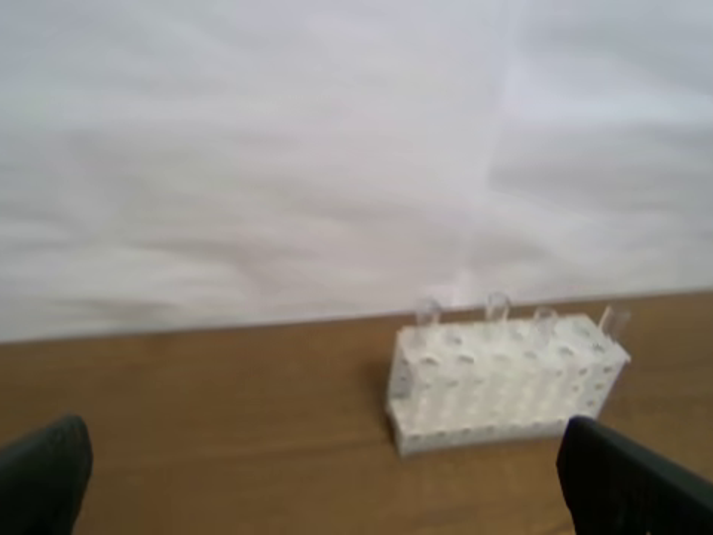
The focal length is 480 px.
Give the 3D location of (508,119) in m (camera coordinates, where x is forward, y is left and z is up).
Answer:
(0.471, -0.145, 0.141)

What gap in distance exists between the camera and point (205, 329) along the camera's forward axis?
0.517 metres

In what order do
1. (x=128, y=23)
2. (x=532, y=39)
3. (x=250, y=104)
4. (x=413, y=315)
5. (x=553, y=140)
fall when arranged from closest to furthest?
(x=128, y=23)
(x=250, y=104)
(x=532, y=39)
(x=553, y=140)
(x=413, y=315)

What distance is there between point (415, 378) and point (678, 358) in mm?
343

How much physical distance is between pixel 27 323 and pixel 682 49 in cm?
69.6

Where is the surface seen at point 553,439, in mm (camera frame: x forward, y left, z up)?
(432, -172, -151)

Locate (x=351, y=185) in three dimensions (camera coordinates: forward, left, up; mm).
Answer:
(468, 6, 80)

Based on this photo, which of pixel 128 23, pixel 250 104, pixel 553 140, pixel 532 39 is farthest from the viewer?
pixel 553 140

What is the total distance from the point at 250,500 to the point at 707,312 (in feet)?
1.926

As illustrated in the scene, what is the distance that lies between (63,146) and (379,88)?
0.275 meters

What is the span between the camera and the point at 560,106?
47.5cm

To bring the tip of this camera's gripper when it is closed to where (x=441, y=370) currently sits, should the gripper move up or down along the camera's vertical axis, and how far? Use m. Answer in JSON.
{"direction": "down", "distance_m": 0.043}

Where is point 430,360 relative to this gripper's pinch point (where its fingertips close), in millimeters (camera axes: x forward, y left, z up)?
(281, -63, -36)

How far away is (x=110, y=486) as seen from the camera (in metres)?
0.352

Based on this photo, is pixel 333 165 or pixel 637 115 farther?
pixel 637 115

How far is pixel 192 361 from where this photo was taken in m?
0.473

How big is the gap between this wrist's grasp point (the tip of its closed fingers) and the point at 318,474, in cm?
31.2

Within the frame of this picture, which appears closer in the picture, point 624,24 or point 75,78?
point 75,78

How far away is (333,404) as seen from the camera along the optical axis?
0.442 metres

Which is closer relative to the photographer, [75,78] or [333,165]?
[75,78]

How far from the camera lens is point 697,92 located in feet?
1.650

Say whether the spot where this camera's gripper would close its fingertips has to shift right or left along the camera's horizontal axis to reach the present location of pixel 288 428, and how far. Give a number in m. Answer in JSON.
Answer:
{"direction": "left", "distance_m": 0.053}

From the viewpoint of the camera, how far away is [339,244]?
0.502 metres

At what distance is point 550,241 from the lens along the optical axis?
1.855 ft

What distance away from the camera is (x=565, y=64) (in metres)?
0.453

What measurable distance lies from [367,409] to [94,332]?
30.1 cm

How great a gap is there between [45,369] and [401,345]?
346 mm
